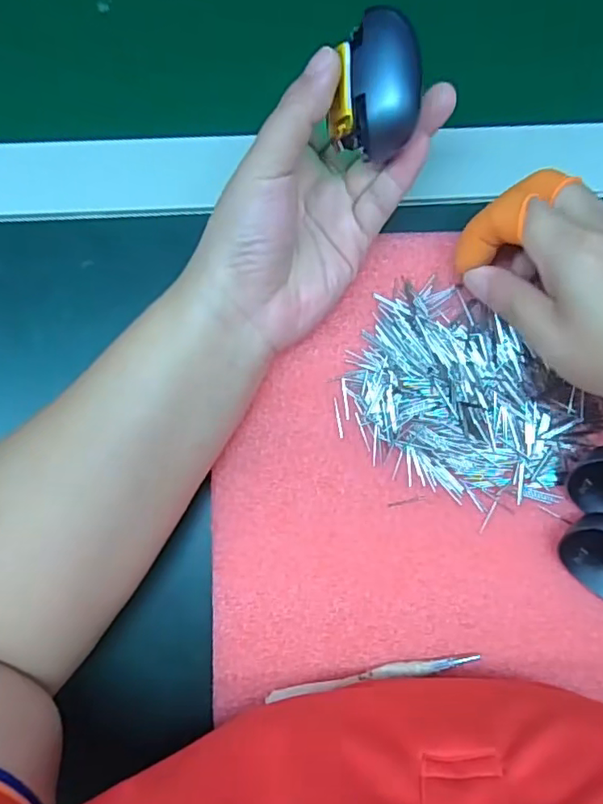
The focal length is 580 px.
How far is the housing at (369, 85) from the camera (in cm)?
25.4
